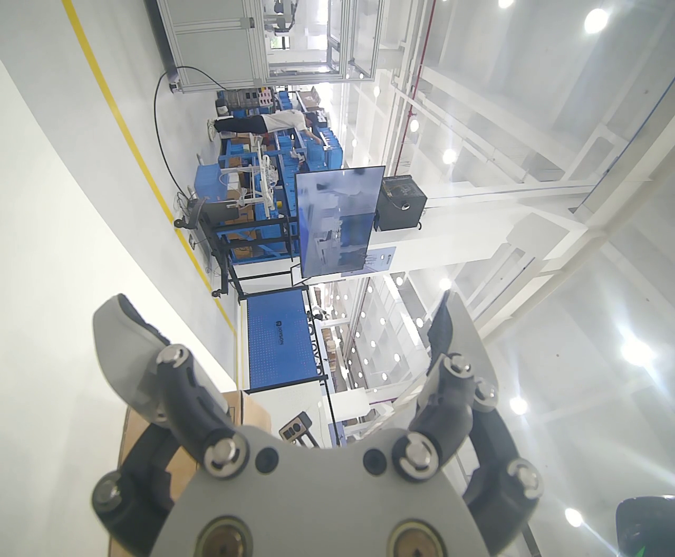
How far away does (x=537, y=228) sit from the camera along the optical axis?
391.2 centimetres

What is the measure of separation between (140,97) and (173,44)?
2.837 ft

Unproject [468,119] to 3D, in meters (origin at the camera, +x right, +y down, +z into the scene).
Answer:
(2.639, -2.958, 4.396)

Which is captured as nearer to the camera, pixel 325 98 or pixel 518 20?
pixel 518 20

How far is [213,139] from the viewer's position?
3.784 meters

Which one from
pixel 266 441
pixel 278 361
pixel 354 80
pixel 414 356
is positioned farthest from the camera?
pixel 414 356

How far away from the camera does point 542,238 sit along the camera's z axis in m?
3.892

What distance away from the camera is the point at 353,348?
684.9cm

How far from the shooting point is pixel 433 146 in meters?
4.865

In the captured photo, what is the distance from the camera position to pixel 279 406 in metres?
3.060

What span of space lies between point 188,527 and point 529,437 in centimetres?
670.5

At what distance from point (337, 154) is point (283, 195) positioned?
123.2 cm

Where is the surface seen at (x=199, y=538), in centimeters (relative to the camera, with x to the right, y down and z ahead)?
(-2.5, 5.1, 4.7)

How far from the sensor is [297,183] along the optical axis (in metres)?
2.128

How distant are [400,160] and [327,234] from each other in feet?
12.526

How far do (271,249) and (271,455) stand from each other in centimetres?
325.2

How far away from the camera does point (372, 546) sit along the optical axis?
47 millimetres

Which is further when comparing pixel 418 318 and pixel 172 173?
pixel 418 318

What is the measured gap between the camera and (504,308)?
4914 mm

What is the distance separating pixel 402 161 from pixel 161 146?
189.84 inches

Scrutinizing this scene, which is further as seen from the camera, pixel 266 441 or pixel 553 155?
pixel 553 155

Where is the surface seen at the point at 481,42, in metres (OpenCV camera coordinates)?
(2.666, -4.029, 3.877)

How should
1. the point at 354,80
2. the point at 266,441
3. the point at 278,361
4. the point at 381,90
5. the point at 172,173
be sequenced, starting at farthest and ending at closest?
the point at 381,90 > the point at 278,361 > the point at 354,80 > the point at 172,173 > the point at 266,441
